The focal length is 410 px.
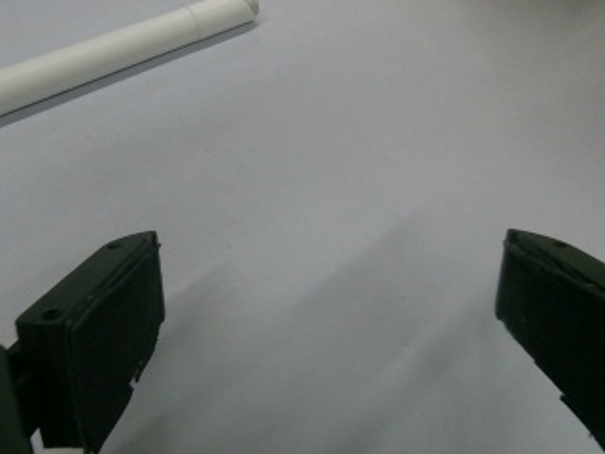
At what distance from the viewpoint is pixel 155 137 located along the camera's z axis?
140mm

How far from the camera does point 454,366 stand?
11.8 cm

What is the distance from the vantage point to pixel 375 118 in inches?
6.12

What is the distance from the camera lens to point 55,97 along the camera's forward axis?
14.2 cm

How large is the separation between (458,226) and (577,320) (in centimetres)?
6.9

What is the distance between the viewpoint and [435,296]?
12.7 cm

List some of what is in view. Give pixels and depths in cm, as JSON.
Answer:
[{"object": "white stick", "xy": [65, 65], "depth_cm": 13.7}]

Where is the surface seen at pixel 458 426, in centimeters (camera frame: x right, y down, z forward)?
(4.2, 5.4, 11.1)

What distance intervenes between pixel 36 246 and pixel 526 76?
196mm

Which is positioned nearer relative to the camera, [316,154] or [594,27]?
[316,154]

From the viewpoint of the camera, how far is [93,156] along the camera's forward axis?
134mm

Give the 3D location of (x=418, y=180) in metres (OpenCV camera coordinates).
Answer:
(0.041, -0.016, 0.145)

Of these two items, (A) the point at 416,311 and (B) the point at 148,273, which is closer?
(B) the point at 148,273

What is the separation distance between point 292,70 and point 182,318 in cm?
10.3

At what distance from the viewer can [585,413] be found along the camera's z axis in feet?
0.234

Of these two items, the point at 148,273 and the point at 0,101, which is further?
the point at 0,101

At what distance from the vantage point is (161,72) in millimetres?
153
